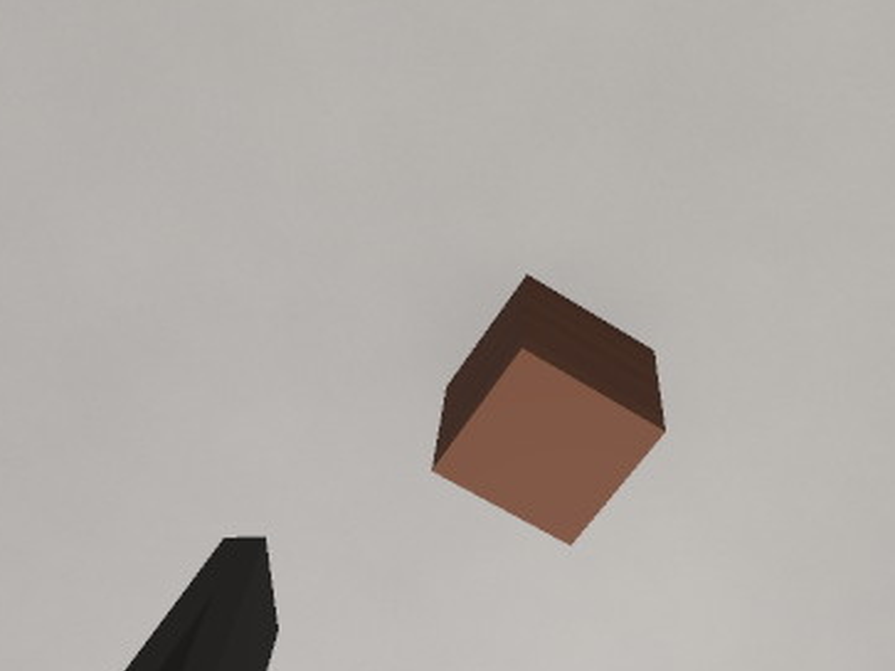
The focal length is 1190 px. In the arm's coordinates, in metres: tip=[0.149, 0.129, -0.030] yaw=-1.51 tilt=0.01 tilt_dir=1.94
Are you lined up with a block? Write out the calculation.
Block: at (551, 413)
Spot straight below the gripper: (623, 287)
Gap right in the picture ≈ -0.010 m
Gap up in the picture ≈ -0.007 m
Picture right, in the arm's axes = (cos(yaw), sin(yaw)) = (cos(-1.51), sin(-1.51)) = (0.061, -0.998)
Picture up, in the arm's axes = (-sin(yaw), cos(yaw)) = (0.998, 0.061)
Move = gap right × picture right + gap up × picture up = -0.010 × (0.061, -0.998) + (-0.007) × (0.998, 0.061) = (-0.008, 0.010) m
Target = tip + move = (0.149, 0.129) + (-0.008, 0.010) = (0.141, 0.139) m
Length of the move = √((-0.008)² + 0.010²) = 0.013 m
Lined up (within 0.02 m)? 0.013 < 0.02, so yes
